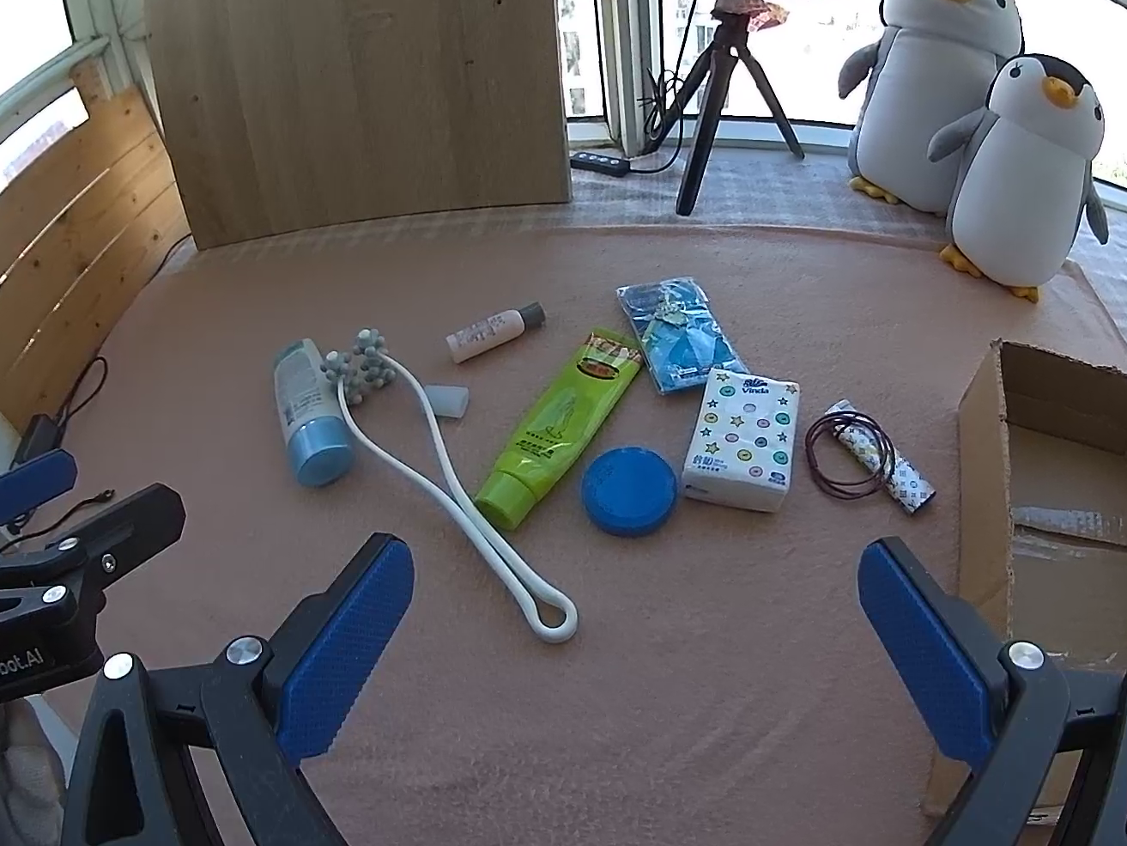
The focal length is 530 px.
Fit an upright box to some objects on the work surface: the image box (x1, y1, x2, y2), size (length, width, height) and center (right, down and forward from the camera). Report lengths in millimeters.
cardboard box: [682, 371, 799, 512], [73, 53, 28], [97, 13, 277] mm
blue round lid: [287, 415, 354, 487], [45, 32, 30], [-155, 23, 319] mm
green tube: [474, 328, 642, 532], [152, 39, 24], [1, -3, 311] mm
small white bottle: [446, 302, 545, 363], [70, 16, 19], [-46, -61, 367] mm

